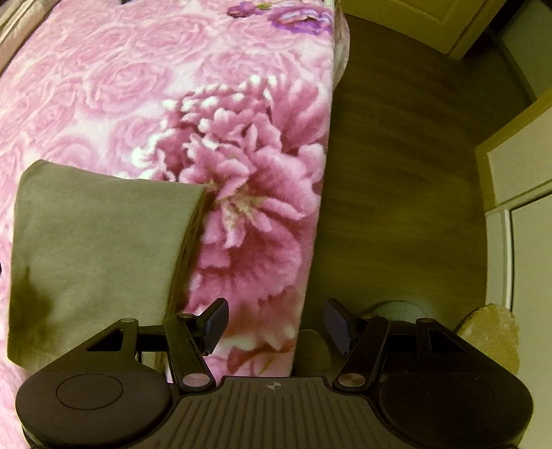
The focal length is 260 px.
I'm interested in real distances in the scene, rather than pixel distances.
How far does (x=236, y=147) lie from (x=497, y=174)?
3.778 feet

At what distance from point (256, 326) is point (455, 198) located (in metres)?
1.033

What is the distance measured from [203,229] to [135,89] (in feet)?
0.653

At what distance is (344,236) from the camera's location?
807 mm

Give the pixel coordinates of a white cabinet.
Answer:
[522,172]

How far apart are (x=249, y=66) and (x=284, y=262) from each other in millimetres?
220

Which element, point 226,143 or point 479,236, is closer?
point 226,143

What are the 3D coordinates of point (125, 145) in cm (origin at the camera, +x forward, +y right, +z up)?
(23.0, -15.3, 8.3)

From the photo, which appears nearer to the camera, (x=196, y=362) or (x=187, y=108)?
(x=196, y=362)

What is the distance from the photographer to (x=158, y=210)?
182 mm

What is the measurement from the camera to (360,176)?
2.823 feet

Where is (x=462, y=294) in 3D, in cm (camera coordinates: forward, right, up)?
(79.8, 71.1, -25.4)

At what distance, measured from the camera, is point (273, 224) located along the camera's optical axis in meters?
0.216

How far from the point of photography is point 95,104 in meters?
0.244

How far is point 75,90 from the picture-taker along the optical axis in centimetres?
25.2

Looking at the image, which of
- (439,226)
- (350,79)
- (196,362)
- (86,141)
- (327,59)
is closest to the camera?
(196,362)

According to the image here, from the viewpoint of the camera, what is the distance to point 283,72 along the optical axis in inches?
10.31

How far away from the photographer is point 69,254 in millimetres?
179
